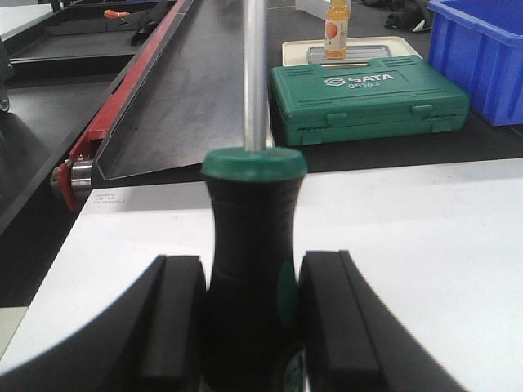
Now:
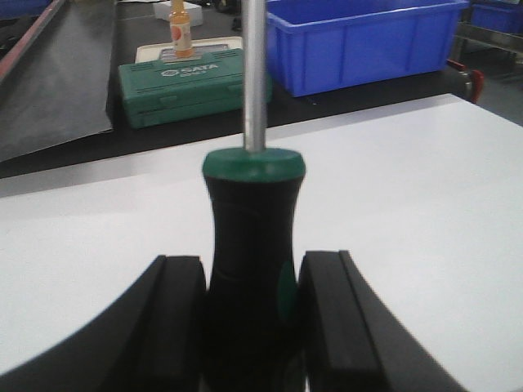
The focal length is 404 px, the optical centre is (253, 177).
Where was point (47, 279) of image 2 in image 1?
hidden
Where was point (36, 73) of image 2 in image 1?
[179, 66]
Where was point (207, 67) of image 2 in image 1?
[380, 77]
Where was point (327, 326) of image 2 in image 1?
on the gripper
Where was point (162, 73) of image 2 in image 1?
[325, 82]
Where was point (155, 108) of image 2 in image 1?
[319, 125]
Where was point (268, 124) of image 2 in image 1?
[455, 157]
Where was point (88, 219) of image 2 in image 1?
hidden
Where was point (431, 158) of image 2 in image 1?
out of view
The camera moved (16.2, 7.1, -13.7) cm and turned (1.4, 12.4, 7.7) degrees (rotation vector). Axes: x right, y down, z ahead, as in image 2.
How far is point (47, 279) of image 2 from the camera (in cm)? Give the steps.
In image 1: hidden, so can't triangulate
Depth by eye ≈ 58.2 cm
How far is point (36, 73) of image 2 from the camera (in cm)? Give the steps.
In image 1: (179, 66)
Lens distortion: small
With the camera's turn undone = (179, 66) rotated by (-1.4, -12.4, -7.7) degrees = (69, 87)
Disparity in x = 69 - 36 = 33 px
Pixels from centre = 69 - 253 = -184 px
Depth = (focal length · move right - pixels from centre · move ahead) / disparity = (404 · 16.2 - (-184) · (-13.7)) / 33 = (6544.8 - 2520.8) / 33 = 4024 / 33 = 121.9 cm
